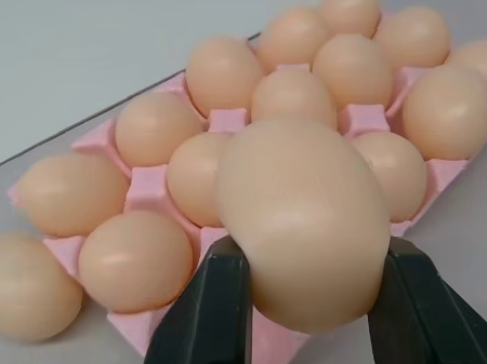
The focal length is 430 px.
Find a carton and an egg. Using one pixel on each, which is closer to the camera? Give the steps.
Carton: at (141, 192), depth ≈ 16.6 cm
Egg: at (302, 219), depth ≈ 8.3 cm
Compare the depths: 8.3 < 16.6
Closer to the camera: egg
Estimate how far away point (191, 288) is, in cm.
7.8
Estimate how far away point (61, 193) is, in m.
0.16
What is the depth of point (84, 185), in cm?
16.6
